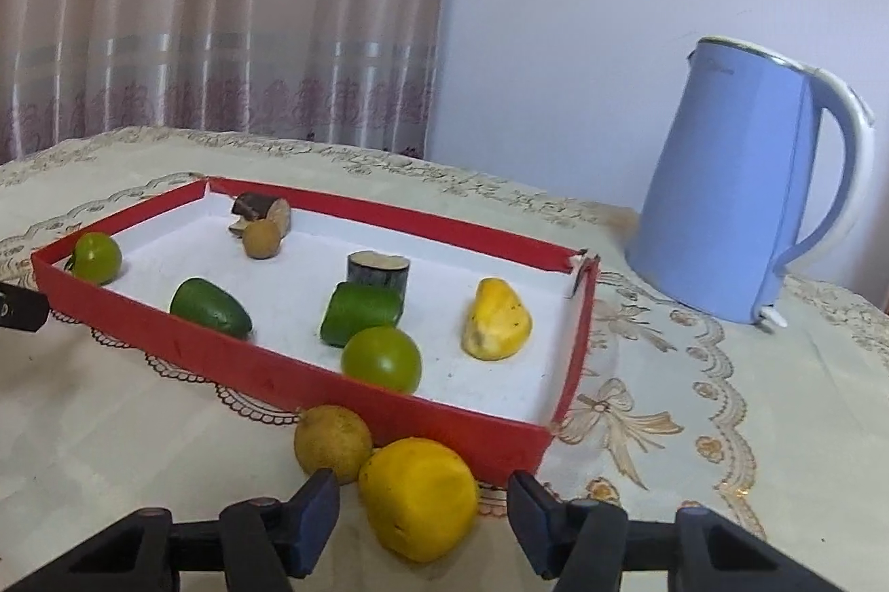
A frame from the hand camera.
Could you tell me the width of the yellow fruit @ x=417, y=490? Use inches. It measures about 1.5in.
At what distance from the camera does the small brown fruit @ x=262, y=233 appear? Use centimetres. Depth: 32.0cm.
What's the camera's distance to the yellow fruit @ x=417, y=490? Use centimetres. Around 15.8cm.
